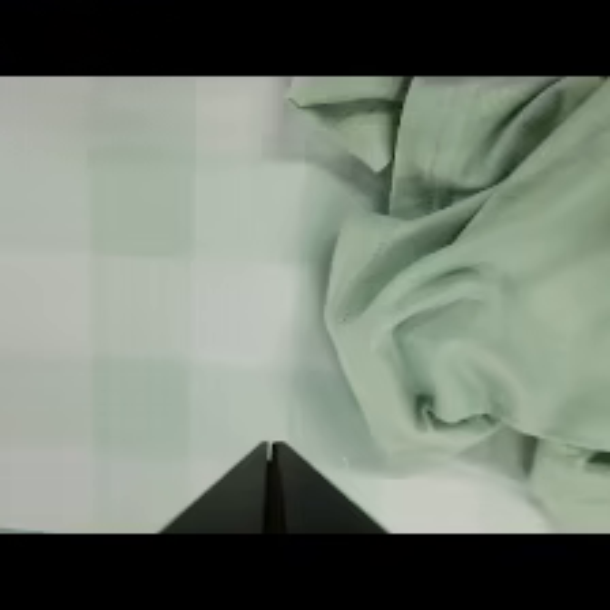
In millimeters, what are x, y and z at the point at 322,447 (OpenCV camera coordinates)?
(24, 46, 264)

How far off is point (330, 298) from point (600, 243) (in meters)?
0.102

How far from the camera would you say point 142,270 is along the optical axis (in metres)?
0.250

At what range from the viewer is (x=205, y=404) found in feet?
0.859

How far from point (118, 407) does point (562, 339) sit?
18.2 cm

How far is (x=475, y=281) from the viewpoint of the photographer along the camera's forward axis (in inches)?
9.44

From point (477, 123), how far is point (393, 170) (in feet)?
0.107

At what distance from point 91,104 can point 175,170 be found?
0.129 ft

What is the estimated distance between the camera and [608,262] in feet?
0.778

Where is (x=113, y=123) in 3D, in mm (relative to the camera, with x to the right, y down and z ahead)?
(-58, -82, 237)

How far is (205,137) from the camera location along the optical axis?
236 mm

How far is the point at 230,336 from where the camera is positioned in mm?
254

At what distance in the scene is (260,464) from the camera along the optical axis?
17.4cm

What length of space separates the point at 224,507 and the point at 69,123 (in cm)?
16.7

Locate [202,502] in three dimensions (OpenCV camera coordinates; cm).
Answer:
(-1.5, 3.8, 14.6)

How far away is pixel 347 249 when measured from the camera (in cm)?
23.6

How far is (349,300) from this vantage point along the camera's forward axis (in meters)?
0.243

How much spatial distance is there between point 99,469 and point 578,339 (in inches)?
8.05
